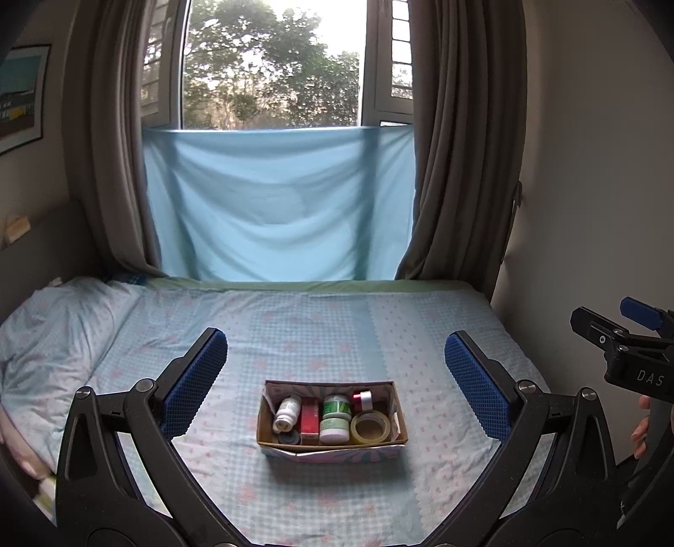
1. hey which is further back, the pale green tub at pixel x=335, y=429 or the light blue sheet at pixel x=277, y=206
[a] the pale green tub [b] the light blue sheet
b
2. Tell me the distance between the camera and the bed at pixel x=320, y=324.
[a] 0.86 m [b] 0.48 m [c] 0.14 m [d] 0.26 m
a
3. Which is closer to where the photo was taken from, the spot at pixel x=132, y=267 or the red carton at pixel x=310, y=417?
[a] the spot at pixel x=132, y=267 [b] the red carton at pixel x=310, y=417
b
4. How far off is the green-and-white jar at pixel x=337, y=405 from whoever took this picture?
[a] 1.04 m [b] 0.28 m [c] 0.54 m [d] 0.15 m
c
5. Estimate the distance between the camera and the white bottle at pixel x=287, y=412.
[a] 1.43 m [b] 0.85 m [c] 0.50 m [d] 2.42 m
c
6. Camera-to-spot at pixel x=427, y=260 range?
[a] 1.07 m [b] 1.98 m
a
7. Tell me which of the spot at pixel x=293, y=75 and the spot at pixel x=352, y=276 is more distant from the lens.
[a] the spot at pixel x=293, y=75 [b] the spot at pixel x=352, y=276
b
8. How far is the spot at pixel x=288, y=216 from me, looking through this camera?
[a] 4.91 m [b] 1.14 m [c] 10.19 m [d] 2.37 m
b
